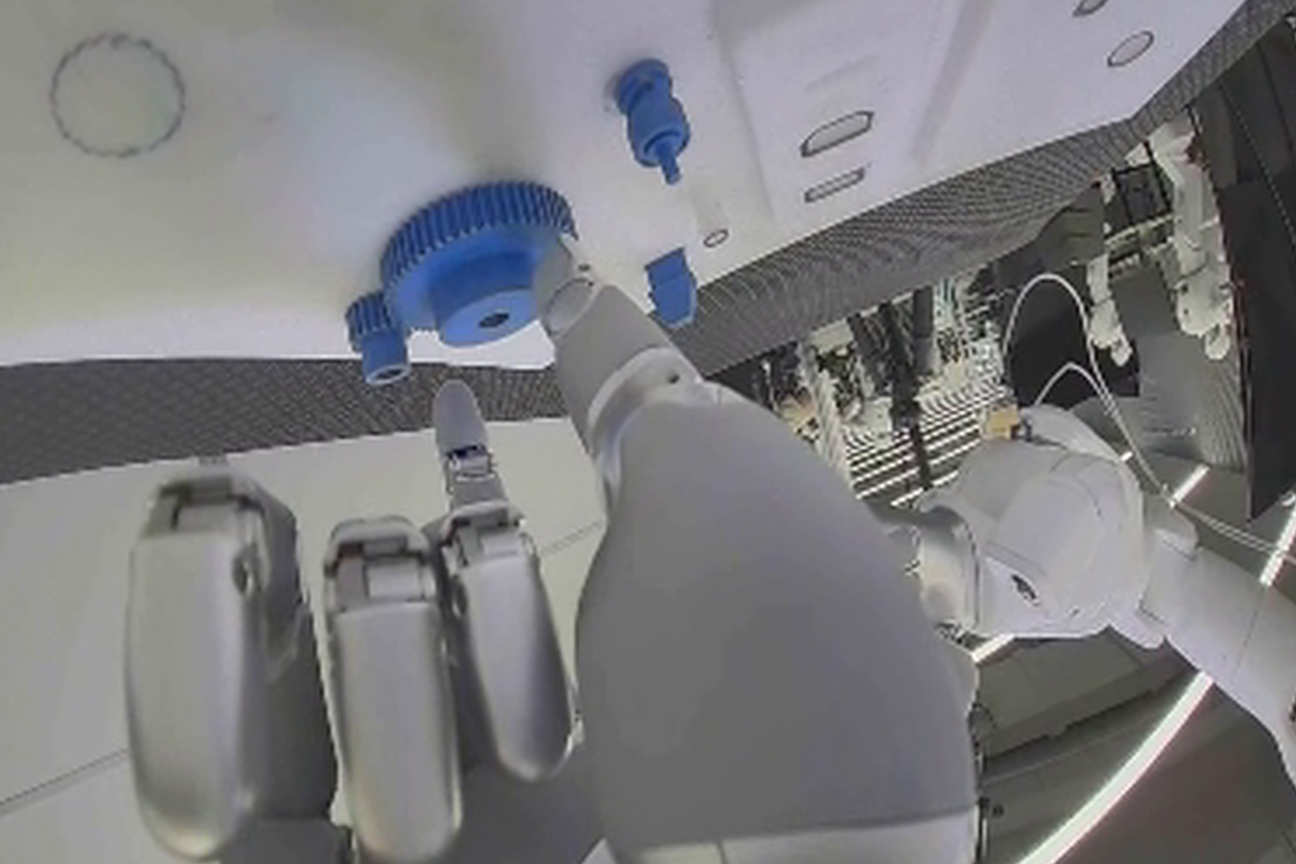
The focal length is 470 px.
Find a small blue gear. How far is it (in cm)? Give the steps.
Location: (458, 273)
Edges: (446, 342), (498, 183)
Apparent span = √((498 − 446)² + (342 − 183)²) = 167 px
Physical span ≈ 4.4 cm
Depth = focal length × physical span ÷ apparent span = 470 × 4.4 ÷ 167 = 12.4 cm
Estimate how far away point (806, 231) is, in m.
0.22
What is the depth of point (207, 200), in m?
0.07
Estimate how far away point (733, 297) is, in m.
0.32
